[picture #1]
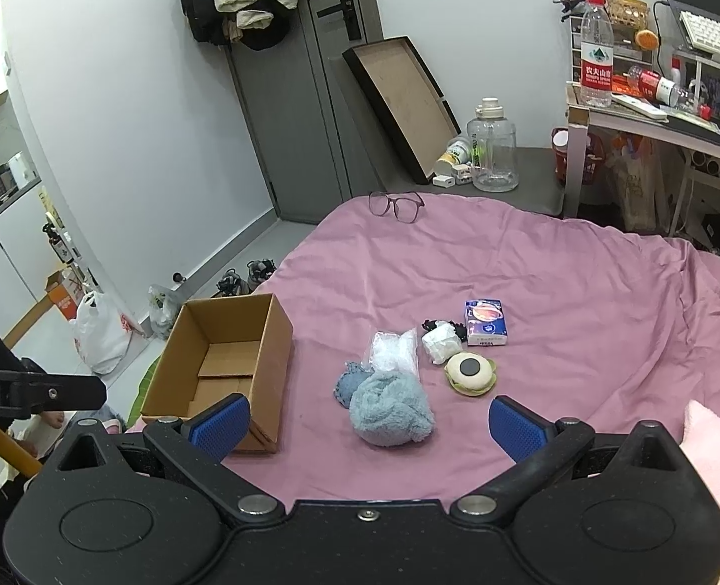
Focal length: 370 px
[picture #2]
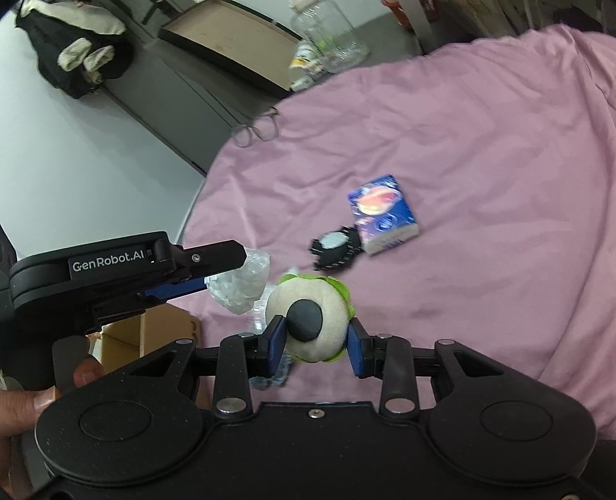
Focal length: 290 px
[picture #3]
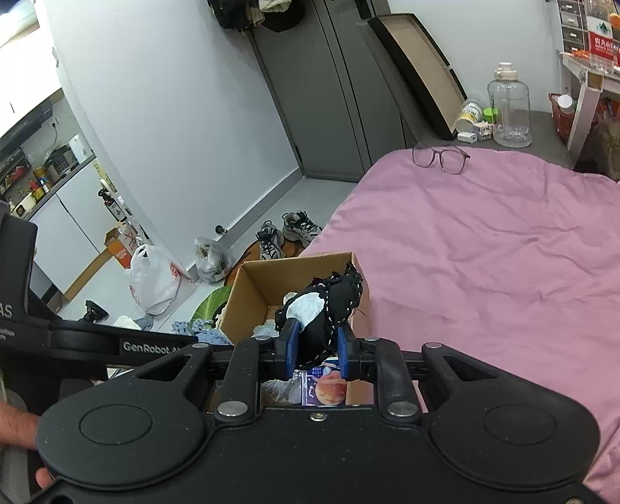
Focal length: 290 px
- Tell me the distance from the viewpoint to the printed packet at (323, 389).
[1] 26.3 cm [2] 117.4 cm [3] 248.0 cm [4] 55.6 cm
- [1] 26.3 cm
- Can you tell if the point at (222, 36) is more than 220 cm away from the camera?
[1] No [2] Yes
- [1] No
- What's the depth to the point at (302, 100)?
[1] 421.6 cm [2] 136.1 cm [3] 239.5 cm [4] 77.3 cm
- [2] 136.1 cm
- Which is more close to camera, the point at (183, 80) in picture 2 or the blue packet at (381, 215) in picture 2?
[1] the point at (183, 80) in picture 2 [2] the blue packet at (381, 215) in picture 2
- [2] the blue packet at (381, 215) in picture 2
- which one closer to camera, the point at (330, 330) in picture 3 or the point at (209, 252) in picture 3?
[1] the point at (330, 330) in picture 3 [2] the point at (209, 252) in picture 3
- [1] the point at (330, 330) in picture 3
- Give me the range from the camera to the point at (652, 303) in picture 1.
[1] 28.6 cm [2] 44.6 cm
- [2] 44.6 cm
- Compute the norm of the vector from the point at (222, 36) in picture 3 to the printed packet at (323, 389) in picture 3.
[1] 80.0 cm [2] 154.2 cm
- [2] 154.2 cm
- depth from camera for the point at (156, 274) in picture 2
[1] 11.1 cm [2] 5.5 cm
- [1] 11.1 cm
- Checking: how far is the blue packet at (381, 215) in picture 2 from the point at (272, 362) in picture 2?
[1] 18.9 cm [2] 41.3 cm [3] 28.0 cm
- [1] 18.9 cm
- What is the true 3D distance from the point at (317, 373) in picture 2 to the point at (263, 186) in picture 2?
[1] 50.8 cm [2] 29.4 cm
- [2] 29.4 cm
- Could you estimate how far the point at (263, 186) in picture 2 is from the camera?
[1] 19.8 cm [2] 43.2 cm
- [2] 43.2 cm
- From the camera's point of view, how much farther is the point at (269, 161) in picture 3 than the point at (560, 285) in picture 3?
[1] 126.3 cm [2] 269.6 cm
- [1] 126.3 cm
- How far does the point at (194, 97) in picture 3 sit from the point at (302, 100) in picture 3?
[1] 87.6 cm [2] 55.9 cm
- [2] 55.9 cm
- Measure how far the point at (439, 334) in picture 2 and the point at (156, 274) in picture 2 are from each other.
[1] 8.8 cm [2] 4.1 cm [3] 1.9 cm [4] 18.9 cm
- [4] 18.9 cm
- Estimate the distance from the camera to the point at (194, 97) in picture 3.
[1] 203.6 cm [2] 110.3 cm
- [2] 110.3 cm
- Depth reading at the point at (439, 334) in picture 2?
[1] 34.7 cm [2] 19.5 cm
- [2] 19.5 cm
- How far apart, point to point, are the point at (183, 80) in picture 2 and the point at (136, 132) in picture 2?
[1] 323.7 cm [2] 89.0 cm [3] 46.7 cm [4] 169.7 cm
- [3] 46.7 cm
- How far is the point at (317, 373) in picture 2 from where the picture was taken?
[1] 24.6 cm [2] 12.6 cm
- [1] 24.6 cm
